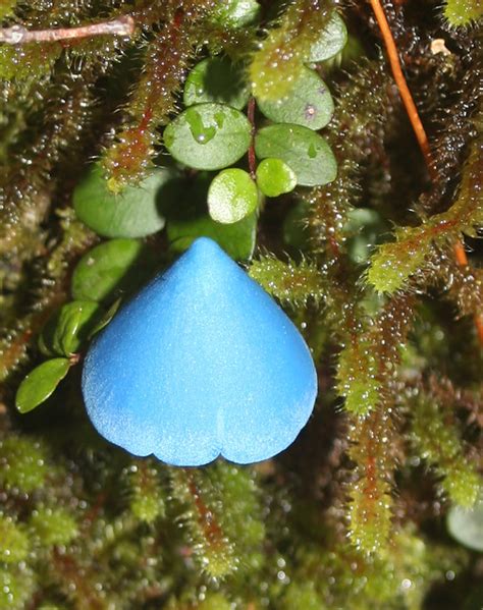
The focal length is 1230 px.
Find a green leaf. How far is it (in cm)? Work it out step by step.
Pixel: (121, 205)
Edge pixels: (73, 206), (158, 204)
Apparent size = √((158 − 73)² + (206 − 204)²) = 85 px
True size ≈ 1.2 cm
Depth = focal length × true size / apparent size = 1230 × 1.2 / 85 = 17.4 cm
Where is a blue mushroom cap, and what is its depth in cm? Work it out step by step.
Pixel: (201, 368)
Edge pixels: (83, 372), (313, 364)
Apparent size = √((313 − 83)² + (372 − 364)²) = 230 px
True size ≈ 2.7 cm
Depth = focal length × true size / apparent size = 1230 × 2.7 / 230 = 14.4 cm
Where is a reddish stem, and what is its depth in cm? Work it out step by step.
Pixel: (253, 137)
Edge pixels: (251, 96), (253, 179)
Apparent size = √((253 − 251)² + (179 − 96)²) = 83 px
True size ≈ 1.1 cm
Depth = focal length × true size / apparent size = 1230 × 1.1 / 83 = 16.3 cm
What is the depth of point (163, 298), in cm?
14.3
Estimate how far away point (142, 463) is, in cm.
19.1
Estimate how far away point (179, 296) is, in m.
0.142
